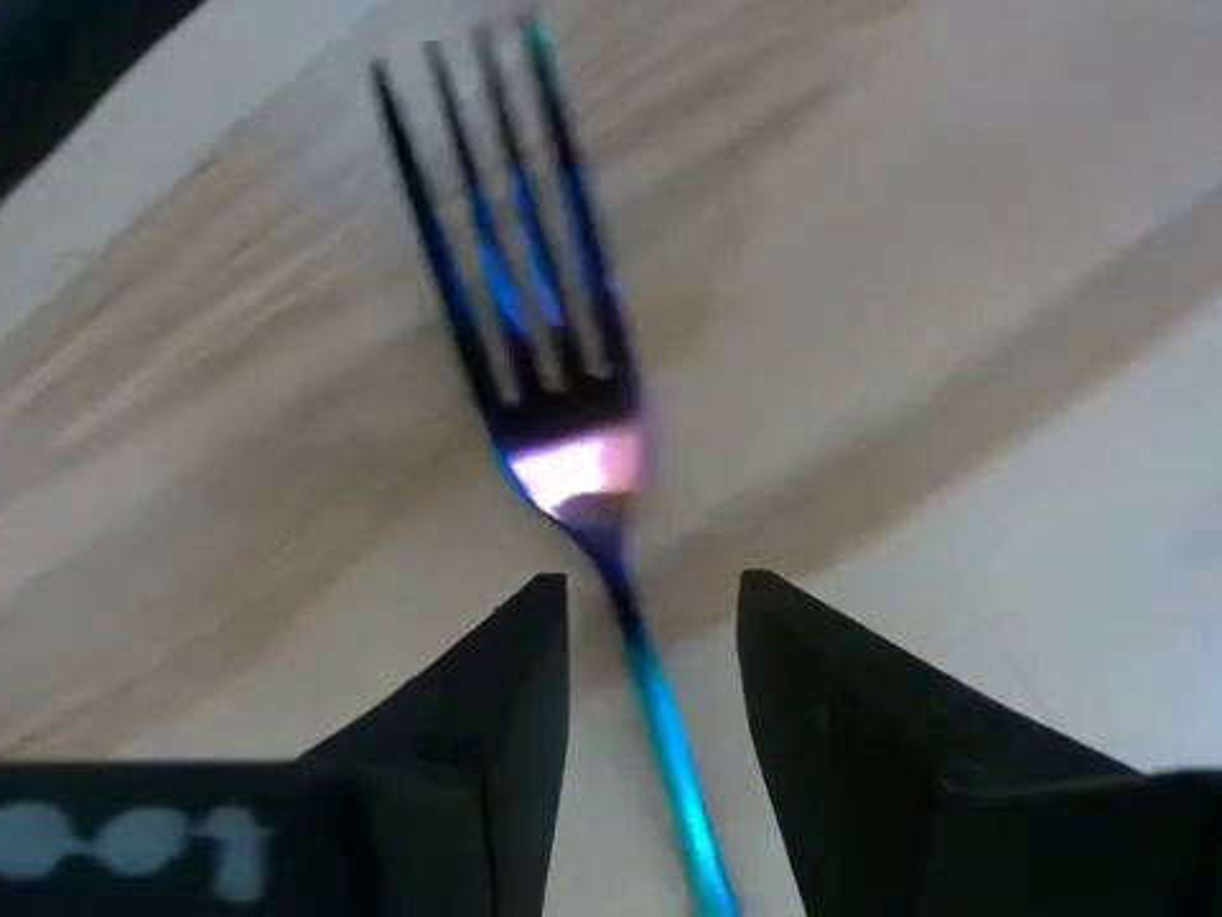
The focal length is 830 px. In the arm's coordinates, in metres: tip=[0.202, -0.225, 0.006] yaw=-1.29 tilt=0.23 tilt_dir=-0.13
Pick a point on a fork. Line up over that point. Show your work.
Fork: pixel (566, 424)
Spot straight below the gripper: (640, 571)
Error right in the image ~ -0.012 m
Error up in the image ~ 0.024 m
Image right, in the arm's axes = (cos(yaw), sin(yaw)) = (cos(-1.29), sin(-1.29)) = (0.277, -0.961)
Image up, in the arm's axes = (-sin(yaw), cos(yaw)) = (0.961, 0.277)
Move = error right * image right + error up * image up = -0.012 * (0.277, -0.961) + 0.024 * (0.961, 0.277) = (0.020, 0.018) m
Goal = tip + move = (0.202, -0.225) + (0.020, 0.018) = (0.222, -0.207) m
Distance to move = sqrt(0.020**2 + 0.018**2) = 0.027 m
Lined up to begin with (within 0.02 m)? 0.027 >= 0.02, so no
